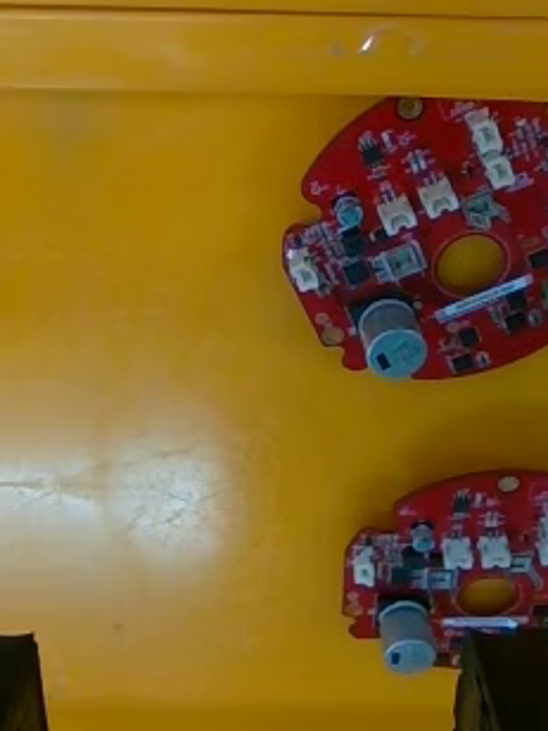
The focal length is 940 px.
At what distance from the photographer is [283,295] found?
0.854ft

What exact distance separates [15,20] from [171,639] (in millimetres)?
222

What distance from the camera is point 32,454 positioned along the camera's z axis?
0.29 metres

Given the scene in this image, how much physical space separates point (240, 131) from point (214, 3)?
76 millimetres

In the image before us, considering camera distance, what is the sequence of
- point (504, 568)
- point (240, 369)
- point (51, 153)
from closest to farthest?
1. point (51, 153)
2. point (240, 369)
3. point (504, 568)

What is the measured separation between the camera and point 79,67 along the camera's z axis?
16.6 centimetres

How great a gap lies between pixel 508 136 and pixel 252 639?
0.613 ft

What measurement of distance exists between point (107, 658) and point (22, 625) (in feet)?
0.10

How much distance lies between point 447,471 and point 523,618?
0.06 metres

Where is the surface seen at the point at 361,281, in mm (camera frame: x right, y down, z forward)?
(23, -23, 250)

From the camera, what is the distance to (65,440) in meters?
0.28

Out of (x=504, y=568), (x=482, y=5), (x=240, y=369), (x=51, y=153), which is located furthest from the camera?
(x=504, y=568)

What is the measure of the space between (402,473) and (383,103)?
4.69 inches

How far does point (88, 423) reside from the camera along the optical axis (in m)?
0.28

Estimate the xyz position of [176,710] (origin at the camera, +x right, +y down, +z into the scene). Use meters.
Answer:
(-0.034, 0.117, 0.340)

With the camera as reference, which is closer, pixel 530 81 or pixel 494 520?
pixel 530 81

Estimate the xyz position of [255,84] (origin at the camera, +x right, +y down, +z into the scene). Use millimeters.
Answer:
(-4, -52, 169)

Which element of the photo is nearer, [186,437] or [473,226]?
[473,226]

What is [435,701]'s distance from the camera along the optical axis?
0.34m

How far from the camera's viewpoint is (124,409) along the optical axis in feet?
0.91

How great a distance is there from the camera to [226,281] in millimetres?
258

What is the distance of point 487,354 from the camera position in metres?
0.27

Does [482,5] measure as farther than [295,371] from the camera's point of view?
No
